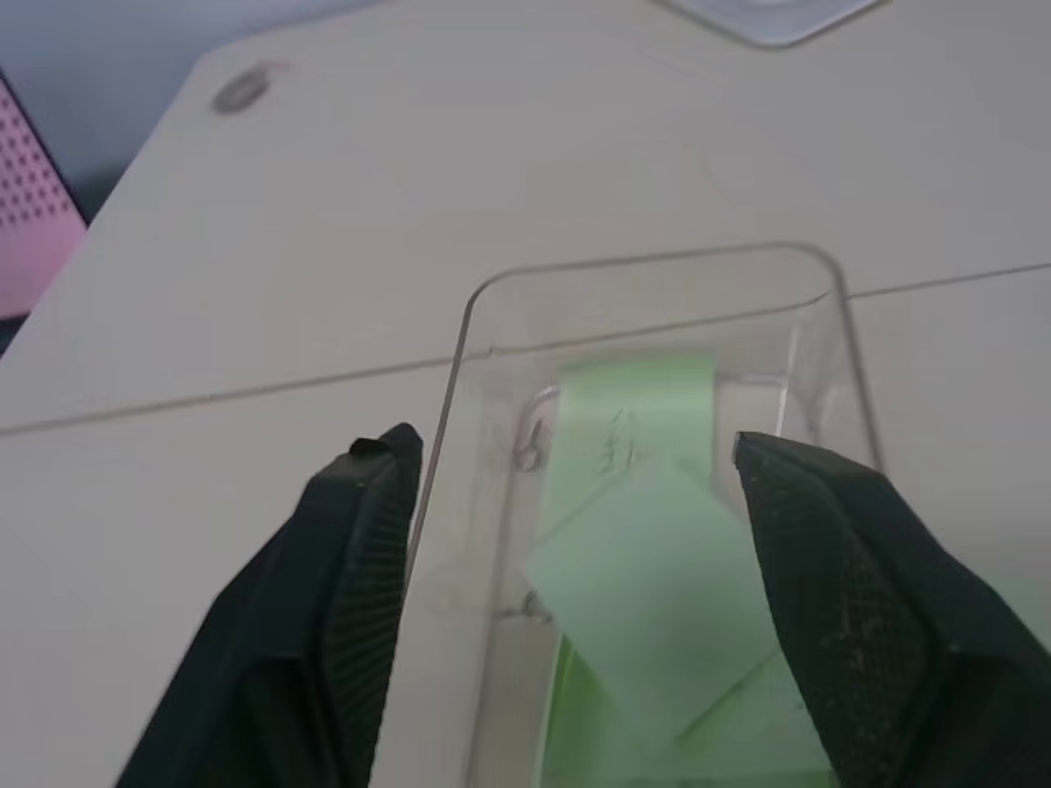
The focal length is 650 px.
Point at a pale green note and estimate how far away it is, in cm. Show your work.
Position in the image: (633, 409)
Edges: (552, 441), (711, 441)
Size in the image = 711 - 552 = 159 px
True size: about 5.0 cm
Distance from the camera = focal length * true size / size in the image = 650 * 5.0 / 159 = 20.4 cm
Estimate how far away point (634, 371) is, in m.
0.218
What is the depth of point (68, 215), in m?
0.573
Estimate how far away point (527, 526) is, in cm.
20.1
